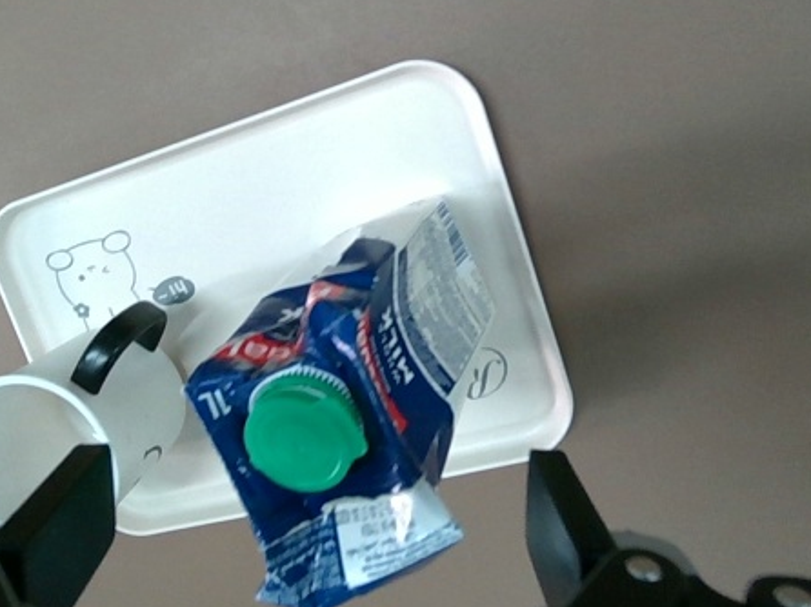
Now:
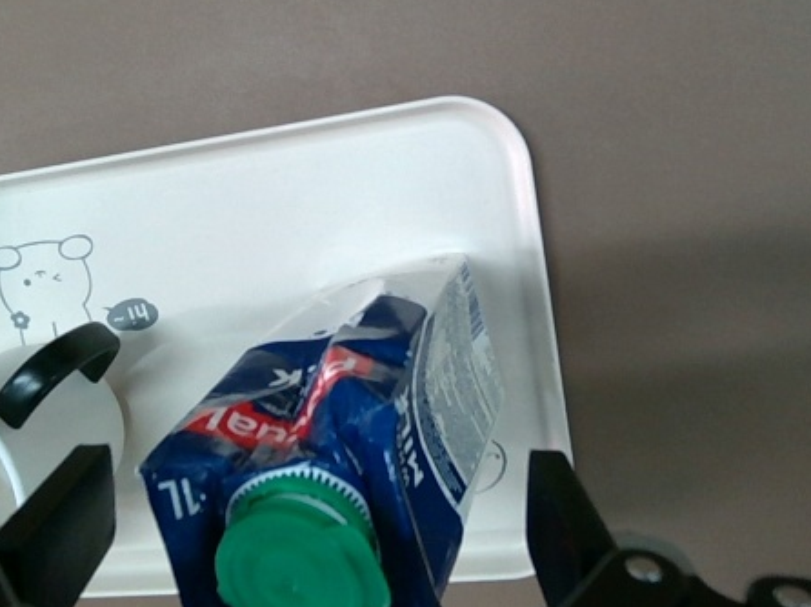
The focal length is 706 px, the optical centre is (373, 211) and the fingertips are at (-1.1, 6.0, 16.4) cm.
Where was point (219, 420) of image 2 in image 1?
[238, 349]
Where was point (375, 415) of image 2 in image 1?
[340, 322]
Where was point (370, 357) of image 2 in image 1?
[343, 285]
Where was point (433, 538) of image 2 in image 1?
[425, 423]
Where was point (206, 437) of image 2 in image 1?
[228, 360]
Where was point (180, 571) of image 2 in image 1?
[224, 453]
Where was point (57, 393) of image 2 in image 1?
[122, 362]
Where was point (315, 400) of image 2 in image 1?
[304, 323]
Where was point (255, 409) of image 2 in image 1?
[266, 338]
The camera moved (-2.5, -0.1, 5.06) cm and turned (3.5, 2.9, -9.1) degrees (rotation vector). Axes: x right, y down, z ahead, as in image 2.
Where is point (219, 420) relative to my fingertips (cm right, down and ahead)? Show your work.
In image 1: (238, 349)
Lens distortion: small
With the camera's turn undone = (238, 349) rotated by (-3.5, -2.9, 9.1) degrees = (174, 369)
Parallax in y = 369 − 420 = -51 px
Pixels from centre = 369 − 211 = 158 px
Depth = (focal length × move down − pixels from centre × move ahead) / parallax = (706 × (-0.1) − 158 × 5.06) / (-51) = (-70.6 − 799.48) / (-51) = -870.08 / (-51) = 17.1 cm
Right of the camera = (x − centre x) × depth / focal length = (219 − 373) × 17.1 / 706 = -3.7 cm
Down from the camera = (y − centre y) × depth / focal length = (420 − 211) × 17.1 / 706 = 5.1 cm
From the fingertips = (right, down, depth) − fingertips = (-3.7, 5.1, 17.1) − (-1.1, 6.0, 16.4) = (-2.6, -0.9, 0.7) cm
Is that point where the fingertips would close? maybe
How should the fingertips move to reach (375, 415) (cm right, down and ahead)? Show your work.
In image 1: (340, 322)
Lens distortion: small
With the camera's turn undone = (340, 322) rotated by (-3.5, -2.9, 9.1) degrees = (283, 357)
Parallax in x = 283 − 375 = -92 px
Pixels from centre = 283 − 373 = -90 px
Depth = (focal length × move right − pixels from centre × move ahead) / parallax = (706 × (-2.5) − (-90) × 5.06) / (-92) = (-1765 − (-455.4)) / (-92) = -1309.6 / (-92) = 14.2 cm
Right of the camera = (x − centre x) × depth / focal length = (375 − 373) × 14.2 / 706 = 0.0 cm
Down from the camera = (y − centre y) × depth / focal length = (415 − 211) × 14.2 / 706 = 4.1 cm
From the fingertips = (right, down, depth) − fingertips = (0.0, 4.1, 14.2) − (-1.1, 6.0, 16.4) = (1.1, -1.9, -2.2) cm
Is that point where the fingertips would close? no
